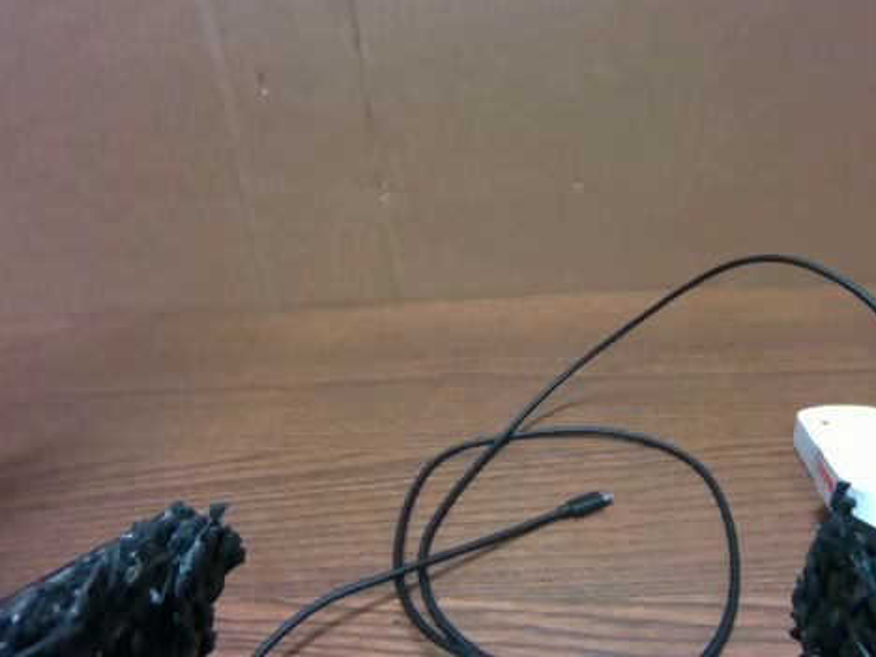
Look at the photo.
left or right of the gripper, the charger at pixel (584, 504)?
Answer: right
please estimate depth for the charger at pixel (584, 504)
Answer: 13.8 inches
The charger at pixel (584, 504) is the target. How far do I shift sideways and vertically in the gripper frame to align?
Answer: right by 1.5 inches / down by 6.8 inches
